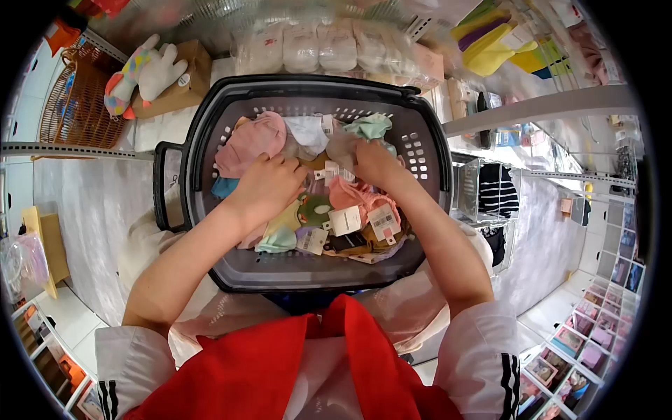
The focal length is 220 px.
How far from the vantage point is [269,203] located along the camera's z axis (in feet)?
0.853

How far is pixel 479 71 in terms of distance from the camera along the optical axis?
0.890 feet

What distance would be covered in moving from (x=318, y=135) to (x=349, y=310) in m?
0.322

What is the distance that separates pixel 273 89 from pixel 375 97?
0.173 m

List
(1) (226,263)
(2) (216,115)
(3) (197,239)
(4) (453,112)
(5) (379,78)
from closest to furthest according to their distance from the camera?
1. (3) (197,239)
2. (2) (216,115)
3. (1) (226,263)
4. (5) (379,78)
5. (4) (453,112)

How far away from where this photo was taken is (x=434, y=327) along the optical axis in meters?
0.301

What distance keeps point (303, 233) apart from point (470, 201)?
26.08 inches

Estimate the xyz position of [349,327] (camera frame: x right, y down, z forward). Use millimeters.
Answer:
(28, 128, 210)

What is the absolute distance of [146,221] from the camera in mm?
282

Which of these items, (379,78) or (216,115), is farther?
(379,78)

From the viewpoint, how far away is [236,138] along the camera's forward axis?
384 millimetres

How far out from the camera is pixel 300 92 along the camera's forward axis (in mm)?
316

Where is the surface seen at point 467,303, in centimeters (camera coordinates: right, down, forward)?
(18.8, 12.2, 21.6)

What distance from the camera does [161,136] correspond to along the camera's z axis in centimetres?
49.2

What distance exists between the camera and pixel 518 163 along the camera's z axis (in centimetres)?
64.1

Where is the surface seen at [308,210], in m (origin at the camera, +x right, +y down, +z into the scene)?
(-0.031, 0.002, 0.455)

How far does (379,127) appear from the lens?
0.408 m

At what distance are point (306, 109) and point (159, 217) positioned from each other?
34.5 centimetres

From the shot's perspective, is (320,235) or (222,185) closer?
(222,185)

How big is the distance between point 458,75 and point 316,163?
65.0 cm

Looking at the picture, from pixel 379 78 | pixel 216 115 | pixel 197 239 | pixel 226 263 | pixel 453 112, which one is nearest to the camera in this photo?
pixel 197 239

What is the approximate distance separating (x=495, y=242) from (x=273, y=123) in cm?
90.4

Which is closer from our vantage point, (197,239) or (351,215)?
(197,239)
